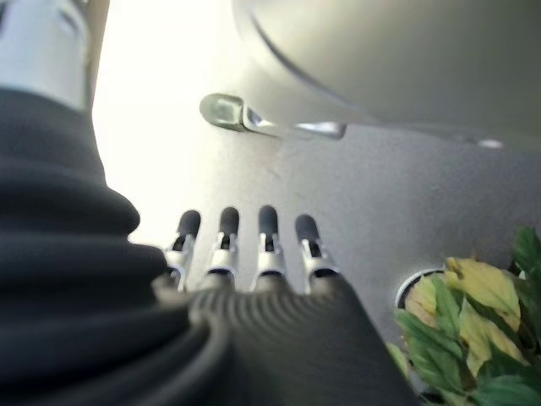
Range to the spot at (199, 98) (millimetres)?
About 497 millimetres

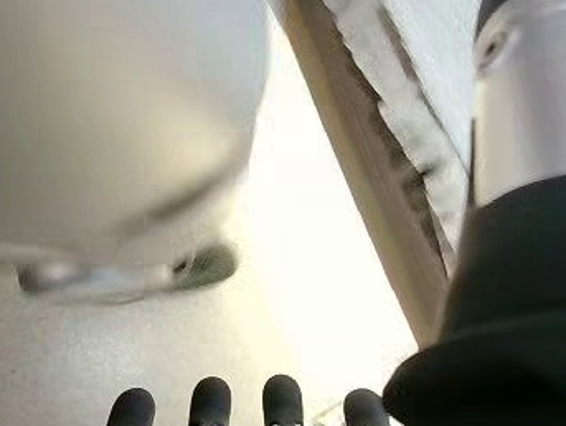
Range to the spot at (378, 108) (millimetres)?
About 434 millimetres

